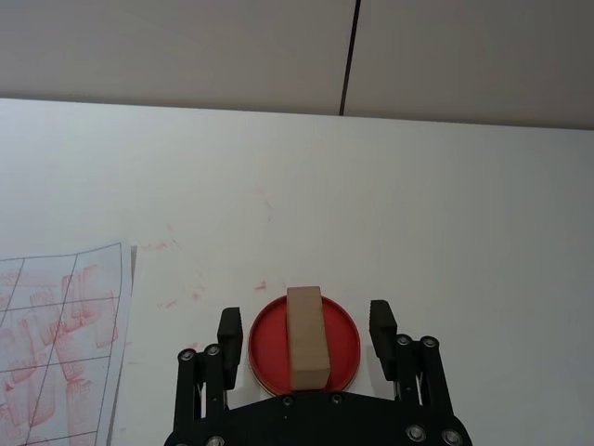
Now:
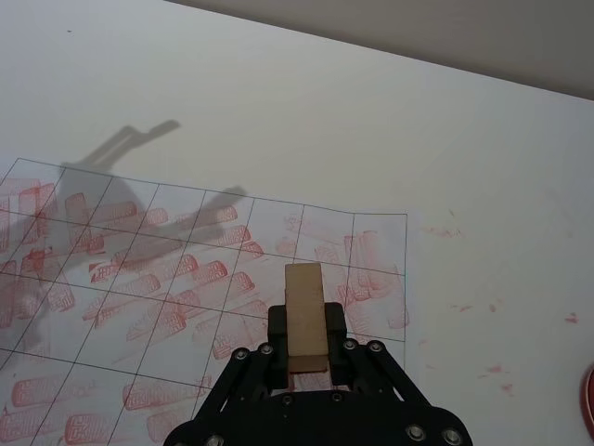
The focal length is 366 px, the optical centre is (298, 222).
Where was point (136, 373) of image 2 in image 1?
out of view
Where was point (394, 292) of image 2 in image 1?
[108, 313]
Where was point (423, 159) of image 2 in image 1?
[142, 196]
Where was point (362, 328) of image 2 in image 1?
[69, 355]
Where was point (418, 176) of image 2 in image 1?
[136, 210]
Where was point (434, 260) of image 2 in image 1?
[148, 277]
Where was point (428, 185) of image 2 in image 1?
[145, 216]
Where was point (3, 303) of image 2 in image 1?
out of view
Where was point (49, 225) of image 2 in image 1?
out of view
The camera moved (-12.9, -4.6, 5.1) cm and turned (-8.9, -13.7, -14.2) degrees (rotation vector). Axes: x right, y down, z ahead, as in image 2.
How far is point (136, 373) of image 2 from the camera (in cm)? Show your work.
Match in image 1: out of view, so can't triangulate
Estimated depth ≈ 19.5 cm
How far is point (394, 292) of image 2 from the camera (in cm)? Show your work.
Match in image 1: (108, 313)
Lens distortion: small
Without the rotation = (108, 313) rotated by (8.9, 13.7, 14.2) degrees = (202, 216)
Disparity in x = 202 − 394 = -192 px
Pixels from centre = 202 − 298 = -96 px
Depth = (focal length × move right − pixels from centre × move ahead) / disparity = (366 × (-12.9) − (-96) × 5.1) / (-192) = (-4721.4 − (-489.6)) / (-192) = -4231.8 / (-192) = 22.0 cm
